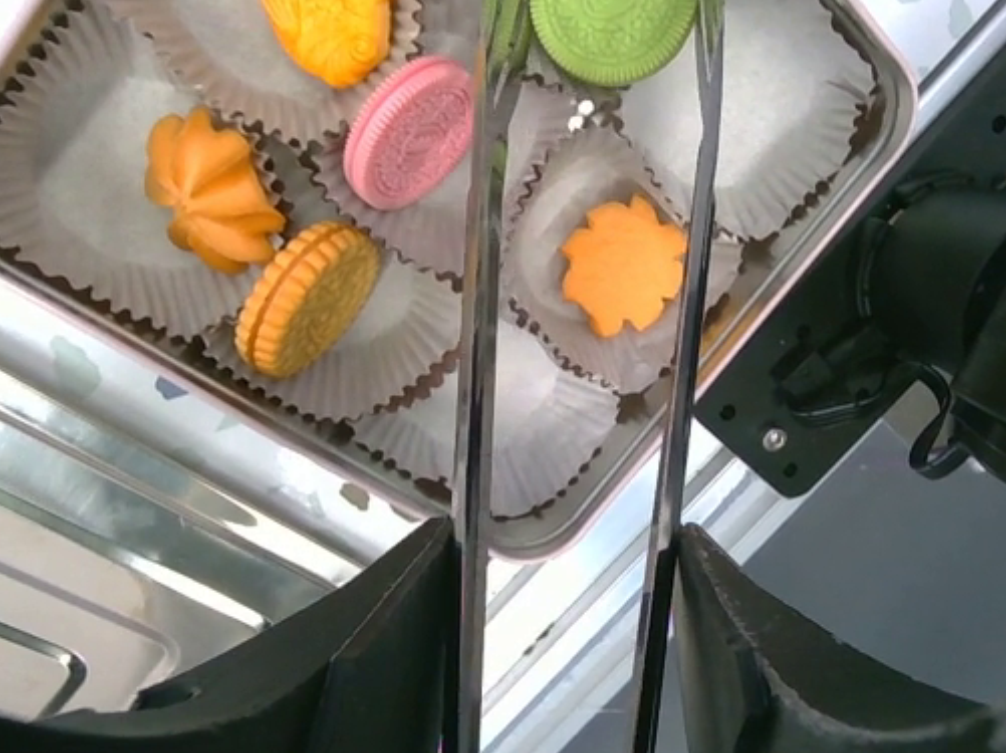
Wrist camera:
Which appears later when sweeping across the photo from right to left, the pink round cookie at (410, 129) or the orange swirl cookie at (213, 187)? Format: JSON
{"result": "the orange swirl cookie"}
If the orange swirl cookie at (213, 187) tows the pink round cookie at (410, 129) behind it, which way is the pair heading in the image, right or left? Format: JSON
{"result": "left"}
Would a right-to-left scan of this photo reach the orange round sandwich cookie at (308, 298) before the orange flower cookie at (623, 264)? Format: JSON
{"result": "no"}
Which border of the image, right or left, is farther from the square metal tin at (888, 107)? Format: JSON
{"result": "left"}
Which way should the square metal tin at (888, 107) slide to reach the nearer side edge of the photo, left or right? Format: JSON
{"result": "right"}
